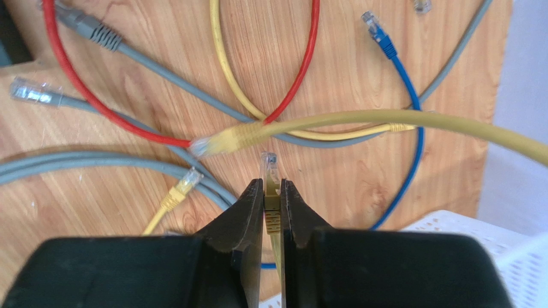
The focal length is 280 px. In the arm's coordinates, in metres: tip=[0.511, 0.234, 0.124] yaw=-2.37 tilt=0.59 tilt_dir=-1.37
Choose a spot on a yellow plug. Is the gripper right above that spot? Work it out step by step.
Yellow plug: pixel (180, 191)
Going straight down, the gripper lands at: (232, 133)
Gap right in the image ≈ -0.048 m
Gap up in the image ≈ -0.044 m
Image right, in the arm's axes = (cos(yaw), sin(yaw)) = (cos(-2.37), sin(-2.37)) = (-0.717, -0.697)
Image up, in the arm's axes = (-sin(yaw), cos(yaw)) = (0.697, -0.717)
Move = gap right × image right + gap up × image up = -0.048 × (-0.717, -0.697) + (-0.044) × (0.697, -0.717) = (0.004, 0.065) m
Target = tip + move = (0.511, 0.234) + (0.004, 0.065) = (0.515, 0.299) m
Distance to move = √(0.004² + 0.065²) = 0.065 m
Lined up (within 0.02 m)? 0.065 ≥ 0.02, so no
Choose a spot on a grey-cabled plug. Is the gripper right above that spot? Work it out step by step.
Grey-cabled plug: pixel (78, 22)
Going straight down, the gripper lands at: (232, 133)
Gap right in the image ≈ -0.090 m
Gap up in the image ≈ 0.085 m
Image right, in the arm's axes = (cos(yaw), sin(yaw)) = (cos(-2.37), sin(-2.37)) = (-0.717, -0.697)
Image up, in the arm's axes = (-sin(yaw), cos(yaw)) = (0.697, -0.717)
Move = gap right × image right + gap up × image up = -0.090 × (-0.717, -0.697) + 0.085 × (0.697, -0.717) = (0.124, 0.002) m
Target = tip + move = (0.511, 0.234) + (0.124, 0.002) = (0.635, 0.236) m
Distance to move = √(0.124² + 0.002²) = 0.124 m
Lined up (within 0.02 m)? 0.124 ≥ 0.02, so no
